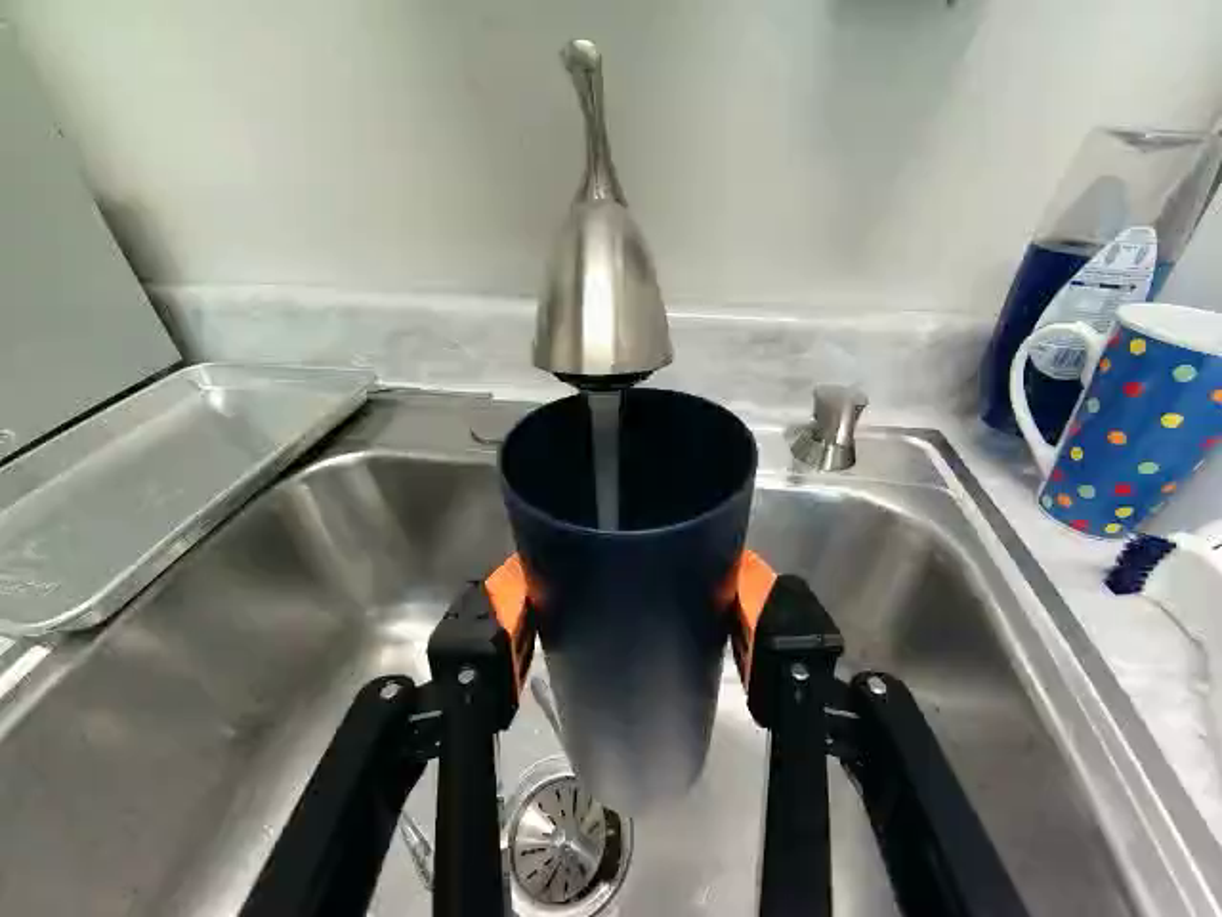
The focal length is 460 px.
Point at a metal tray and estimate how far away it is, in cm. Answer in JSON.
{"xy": [107, 501], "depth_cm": 34.6}
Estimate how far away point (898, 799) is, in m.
0.097
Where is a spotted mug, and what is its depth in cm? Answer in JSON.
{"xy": [1142, 428], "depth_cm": 27.3}
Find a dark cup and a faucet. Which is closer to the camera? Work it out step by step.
Dark cup: at (631, 600), depth ≈ 12.2 cm
Faucet: at (821, 444), depth ≈ 39.0 cm
Compare the depths: 12.2 < 39.0
Answer: dark cup
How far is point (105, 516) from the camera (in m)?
0.334
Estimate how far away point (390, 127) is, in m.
0.386
